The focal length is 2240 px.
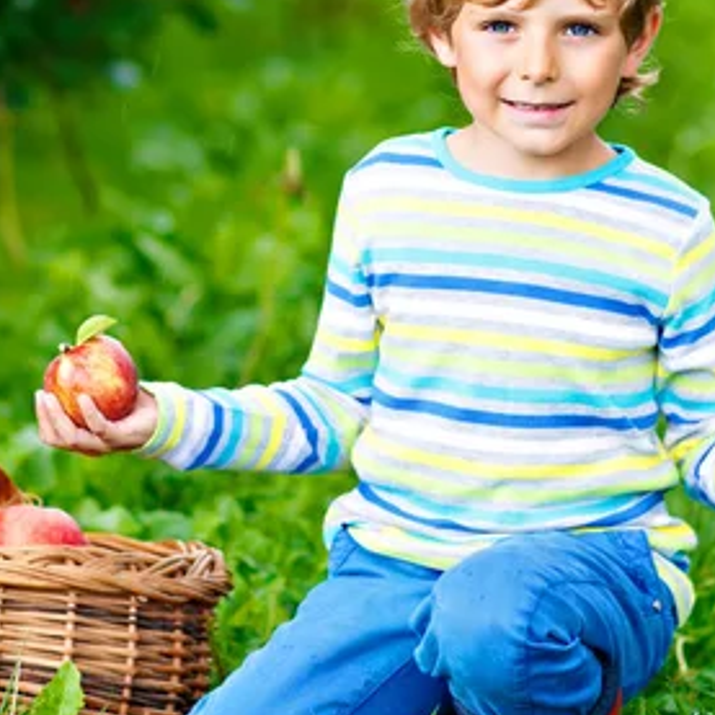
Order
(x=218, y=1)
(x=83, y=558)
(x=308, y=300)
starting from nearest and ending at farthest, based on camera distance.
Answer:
(x=83, y=558) → (x=308, y=300) → (x=218, y=1)

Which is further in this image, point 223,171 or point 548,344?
point 223,171

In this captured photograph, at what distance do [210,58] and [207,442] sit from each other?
20.2 feet

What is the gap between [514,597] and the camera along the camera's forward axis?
8.62 ft

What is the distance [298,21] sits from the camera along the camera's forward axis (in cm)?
954

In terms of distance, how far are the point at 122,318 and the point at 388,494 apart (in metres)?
1.74

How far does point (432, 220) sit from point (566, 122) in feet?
0.69

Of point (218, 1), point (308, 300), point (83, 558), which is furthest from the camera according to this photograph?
point (218, 1)

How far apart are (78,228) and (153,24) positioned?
0.66 m

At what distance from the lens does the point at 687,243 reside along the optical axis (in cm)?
282

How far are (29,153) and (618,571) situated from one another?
4831mm

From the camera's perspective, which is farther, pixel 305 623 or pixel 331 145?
pixel 331 145

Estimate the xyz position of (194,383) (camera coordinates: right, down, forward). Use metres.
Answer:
(-0.32, 0.05, 4.35)

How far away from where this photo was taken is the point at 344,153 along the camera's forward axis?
646cm

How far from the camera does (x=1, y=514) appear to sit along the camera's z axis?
9.77ft

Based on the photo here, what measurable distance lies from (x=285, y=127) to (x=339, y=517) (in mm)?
4166

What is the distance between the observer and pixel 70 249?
18.5ft

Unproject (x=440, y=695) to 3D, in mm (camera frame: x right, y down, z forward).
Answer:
(103, 424, 2872)

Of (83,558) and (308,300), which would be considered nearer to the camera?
(83,558)

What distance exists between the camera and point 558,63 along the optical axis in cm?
276

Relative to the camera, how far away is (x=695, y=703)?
10.3ft

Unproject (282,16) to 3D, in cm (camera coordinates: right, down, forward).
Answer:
(-32, -146, 953)

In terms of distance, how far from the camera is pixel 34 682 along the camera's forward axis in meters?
2.79
